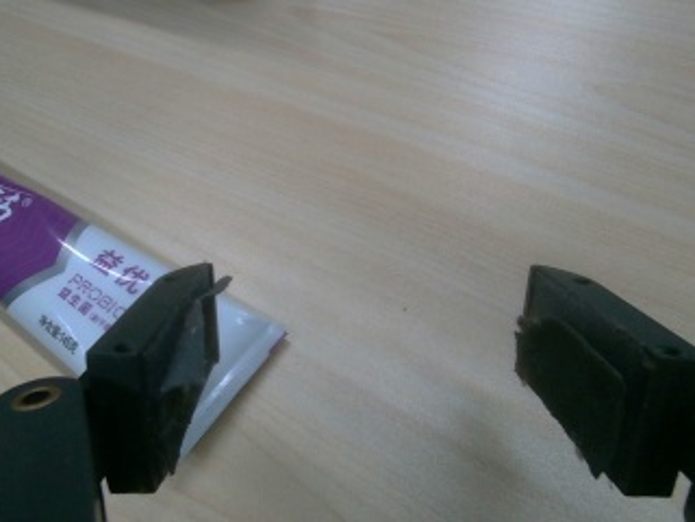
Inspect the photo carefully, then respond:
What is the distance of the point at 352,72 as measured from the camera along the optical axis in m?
0.210

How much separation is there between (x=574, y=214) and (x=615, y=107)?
0.059m

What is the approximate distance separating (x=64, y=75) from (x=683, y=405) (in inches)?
10.50

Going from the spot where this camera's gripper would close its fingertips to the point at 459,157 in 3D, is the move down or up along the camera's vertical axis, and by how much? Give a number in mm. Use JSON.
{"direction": "up", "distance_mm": 45}

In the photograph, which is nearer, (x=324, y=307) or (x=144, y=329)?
(x=144, y=329)

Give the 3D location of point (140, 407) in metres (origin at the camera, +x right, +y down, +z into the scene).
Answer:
(-0.029, 0.020, 0.064)

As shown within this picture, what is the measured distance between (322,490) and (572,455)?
0.209 feet

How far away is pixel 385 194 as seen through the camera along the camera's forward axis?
0.171m

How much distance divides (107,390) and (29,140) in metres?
0.187

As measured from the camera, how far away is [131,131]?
0.197 metres

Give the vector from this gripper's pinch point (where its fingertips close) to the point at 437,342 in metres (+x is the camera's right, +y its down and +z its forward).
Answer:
(0.023, 0.017, 0.027)

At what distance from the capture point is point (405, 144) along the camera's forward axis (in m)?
0.184

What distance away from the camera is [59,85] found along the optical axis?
219mm

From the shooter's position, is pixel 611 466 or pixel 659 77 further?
pixel 659 77

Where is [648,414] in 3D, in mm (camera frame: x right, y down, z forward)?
(40, 21, 65)

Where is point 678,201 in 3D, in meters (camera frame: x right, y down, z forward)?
(0.111, -0.020, 0.163)

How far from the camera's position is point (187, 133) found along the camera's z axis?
0.194 meters

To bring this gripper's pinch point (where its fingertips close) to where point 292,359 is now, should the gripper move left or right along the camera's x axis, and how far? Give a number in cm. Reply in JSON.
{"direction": "left", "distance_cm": 2.0}

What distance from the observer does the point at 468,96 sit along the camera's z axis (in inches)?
7.75

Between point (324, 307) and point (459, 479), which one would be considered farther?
point (324, 307)

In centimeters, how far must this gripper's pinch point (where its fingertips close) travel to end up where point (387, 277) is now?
4.0

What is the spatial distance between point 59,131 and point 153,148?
0.049 meters

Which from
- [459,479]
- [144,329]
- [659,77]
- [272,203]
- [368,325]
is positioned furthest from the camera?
[659,77]

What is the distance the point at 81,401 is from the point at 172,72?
195mm

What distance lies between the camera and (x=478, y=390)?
13.1 cm

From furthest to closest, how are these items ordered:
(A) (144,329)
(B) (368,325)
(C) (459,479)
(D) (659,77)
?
1. (D) (659,77)
2. (B) (368,325)
3. (C) (459,479)
4. (A) (144,329)

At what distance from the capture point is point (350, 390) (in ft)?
0.436
